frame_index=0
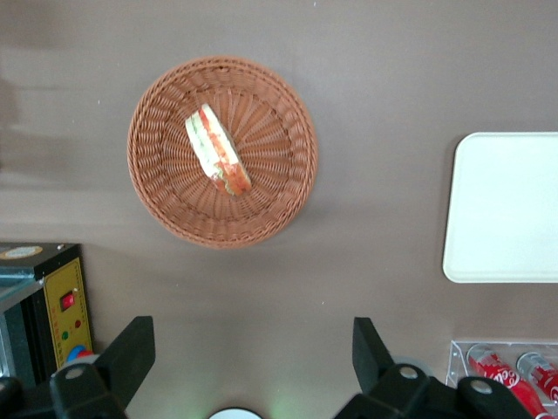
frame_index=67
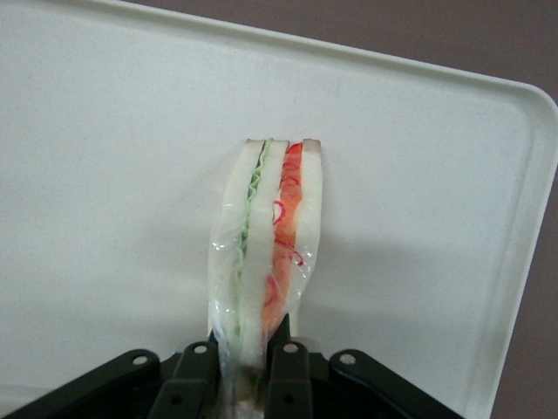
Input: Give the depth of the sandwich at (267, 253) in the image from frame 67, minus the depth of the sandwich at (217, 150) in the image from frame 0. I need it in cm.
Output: -33.1 cm
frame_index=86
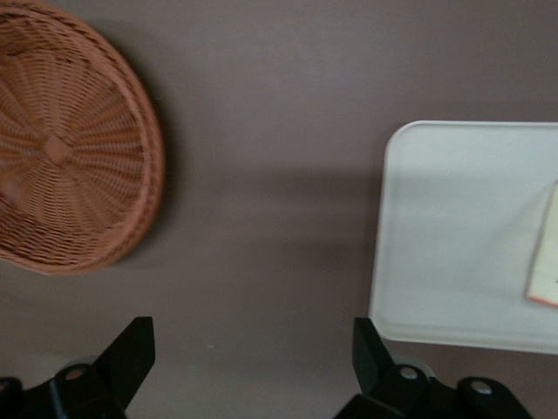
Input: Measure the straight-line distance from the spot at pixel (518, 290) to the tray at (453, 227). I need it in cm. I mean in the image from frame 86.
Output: approximately 11.1 cm
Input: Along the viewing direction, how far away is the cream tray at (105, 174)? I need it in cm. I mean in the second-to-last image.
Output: approximately 21.1 cm
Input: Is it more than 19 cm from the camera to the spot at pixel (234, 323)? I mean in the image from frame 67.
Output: no
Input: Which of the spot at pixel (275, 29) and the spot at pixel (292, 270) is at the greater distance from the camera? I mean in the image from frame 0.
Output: the spot at pixel (292, 270)
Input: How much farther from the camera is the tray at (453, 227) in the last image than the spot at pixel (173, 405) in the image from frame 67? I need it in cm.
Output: 29.9 cm
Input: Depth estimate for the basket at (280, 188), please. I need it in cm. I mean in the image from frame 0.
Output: approximately 57.4 cm
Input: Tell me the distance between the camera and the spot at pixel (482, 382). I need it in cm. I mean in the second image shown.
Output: approximately 24.2 cm
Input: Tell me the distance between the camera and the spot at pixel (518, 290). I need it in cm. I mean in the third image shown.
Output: approximately 39.5 cm
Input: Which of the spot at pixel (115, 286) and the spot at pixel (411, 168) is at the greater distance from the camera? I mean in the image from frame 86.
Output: the spot at pixel (115, 286)
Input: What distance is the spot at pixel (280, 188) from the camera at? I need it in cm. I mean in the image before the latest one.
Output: approximately 15.6 cm
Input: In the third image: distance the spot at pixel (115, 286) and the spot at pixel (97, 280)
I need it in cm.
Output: approximately 2.8 cm
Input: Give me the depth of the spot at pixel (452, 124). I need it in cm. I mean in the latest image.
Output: approximately 35.3 cm
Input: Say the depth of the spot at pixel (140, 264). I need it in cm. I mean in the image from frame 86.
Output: approximately 45.2 cm
